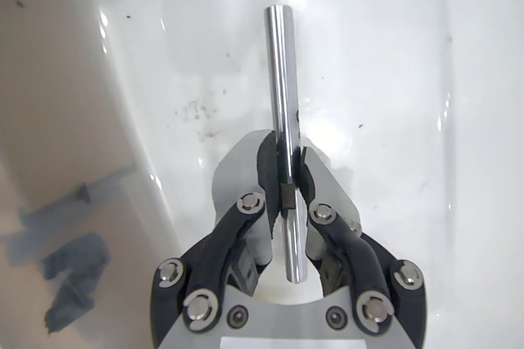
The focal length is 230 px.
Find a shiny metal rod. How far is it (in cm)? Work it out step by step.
Pixel: (280, 88)
Opposite edges: (278, 4), (296, 283)
Size in pixels = sqrt((296 - 278)**2 + (283 - 4)**2) = 280 px
Physical size ~ 14.6 cm
Distance = focal length * physical size / size in pixels = 230 * 14.6 / 280 = 12.0 cm
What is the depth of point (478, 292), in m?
0.157
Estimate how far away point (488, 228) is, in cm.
14.4
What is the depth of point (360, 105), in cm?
12.6
